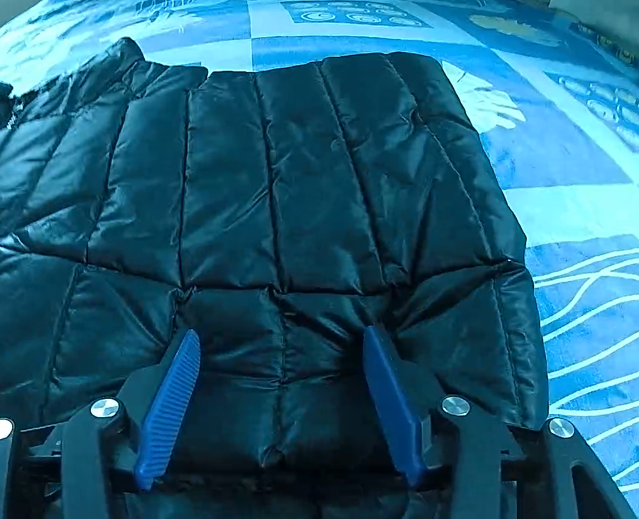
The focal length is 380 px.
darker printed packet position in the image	not in this picture
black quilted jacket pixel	<269, 191>
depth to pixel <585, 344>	0.125 m
